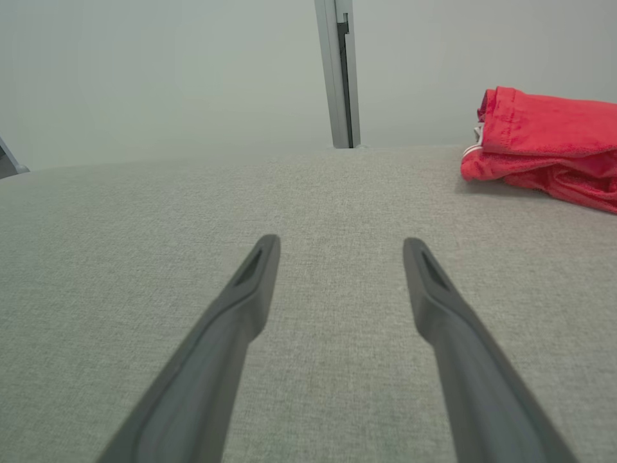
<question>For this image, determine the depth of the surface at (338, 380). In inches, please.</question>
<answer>Maybe 6.5 in.</answer>
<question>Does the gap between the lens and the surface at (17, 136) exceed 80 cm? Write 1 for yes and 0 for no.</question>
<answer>1</answer>
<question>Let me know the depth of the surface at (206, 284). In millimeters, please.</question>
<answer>About 236 mm.</answer>
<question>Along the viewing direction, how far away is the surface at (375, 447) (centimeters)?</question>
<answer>Somewhere near 13.9 cm.</answer>
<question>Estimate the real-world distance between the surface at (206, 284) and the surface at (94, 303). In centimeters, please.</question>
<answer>That's roughly 8.2 cm.</answer>
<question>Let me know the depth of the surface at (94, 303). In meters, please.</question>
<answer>Close to 0.242 m.</answer>
